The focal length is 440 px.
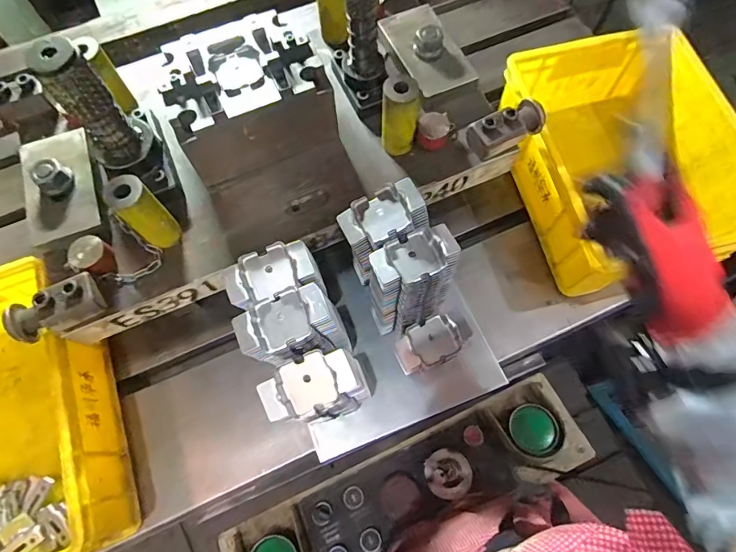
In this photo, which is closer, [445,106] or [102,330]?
[102,330]

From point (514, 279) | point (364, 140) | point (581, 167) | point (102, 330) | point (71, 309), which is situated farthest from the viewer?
point (581, 167)

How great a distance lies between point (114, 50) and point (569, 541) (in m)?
0.906

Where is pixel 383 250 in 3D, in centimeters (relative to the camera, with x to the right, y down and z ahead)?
(1.6, -2.7, 46.4)

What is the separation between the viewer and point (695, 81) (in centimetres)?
62.2

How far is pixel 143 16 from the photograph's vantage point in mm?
761

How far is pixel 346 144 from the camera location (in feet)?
1.890

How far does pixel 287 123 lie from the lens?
0.508 metres

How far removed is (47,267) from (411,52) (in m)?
0.532

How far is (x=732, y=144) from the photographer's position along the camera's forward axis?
0.590 metres

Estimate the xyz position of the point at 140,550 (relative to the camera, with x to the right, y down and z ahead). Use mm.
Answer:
(-705, 848, 1369)

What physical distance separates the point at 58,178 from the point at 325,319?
36.9 cm

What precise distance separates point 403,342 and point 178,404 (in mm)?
316

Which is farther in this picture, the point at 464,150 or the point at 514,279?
the point at 514,279

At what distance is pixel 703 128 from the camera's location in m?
0.622

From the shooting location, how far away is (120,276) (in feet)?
1.674

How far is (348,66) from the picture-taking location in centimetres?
56.4

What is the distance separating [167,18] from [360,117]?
45.2 centimetres

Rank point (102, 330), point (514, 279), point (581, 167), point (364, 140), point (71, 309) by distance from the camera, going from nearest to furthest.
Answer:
point (71, 309)
point (102, 330)
point (364, 140)
point (514, 279)
point (581, 167)

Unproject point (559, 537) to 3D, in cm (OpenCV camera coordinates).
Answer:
(12.4, 16.9, 28.7)

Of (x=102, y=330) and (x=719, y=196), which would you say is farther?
(x=719, y=196)

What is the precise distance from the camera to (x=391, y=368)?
588mm

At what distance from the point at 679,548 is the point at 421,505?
451mm
